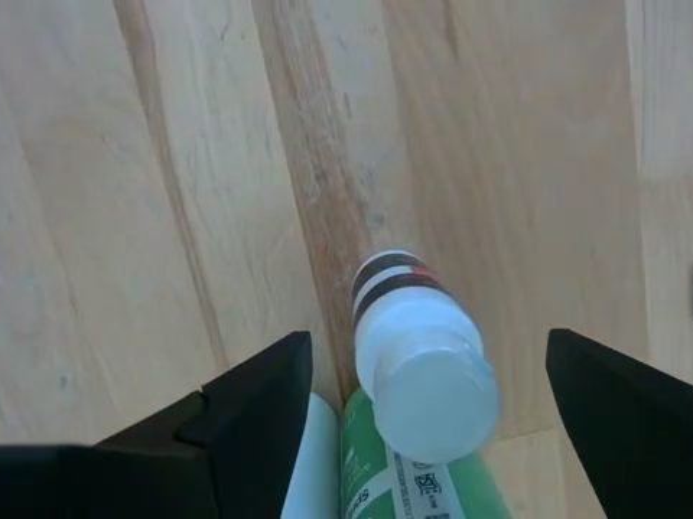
true distance the small white-capped paint bottle @ column 422, row 378 to the green bottle @ column 402, row 476:
0.048 m
the small white-capped paint bottle @ column 422, row 378 compared to the green bottle @ column 402, row 476, nearer:
the small white-capped paint bottle
camera range to pixel column 74, row 431:
0.203 m
3D dist pixel column 159, row 156 to pixel column 74, row 431:
0.121 m
pixel column 615, row 407 observed depth:
0.076 m
